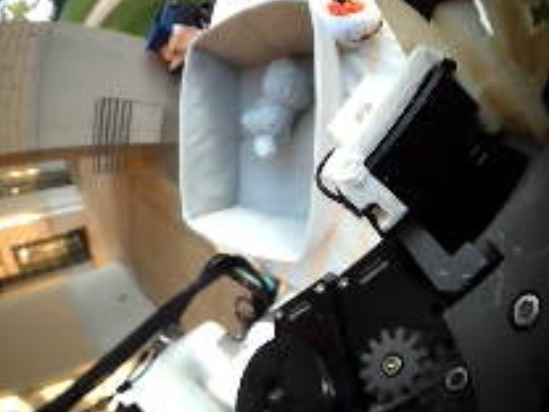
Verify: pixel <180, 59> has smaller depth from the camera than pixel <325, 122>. No
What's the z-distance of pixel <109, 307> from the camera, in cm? 270.5
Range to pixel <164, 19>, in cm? 80.0
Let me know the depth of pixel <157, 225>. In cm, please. 229.7
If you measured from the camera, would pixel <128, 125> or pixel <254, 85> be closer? pixel <254, 85>
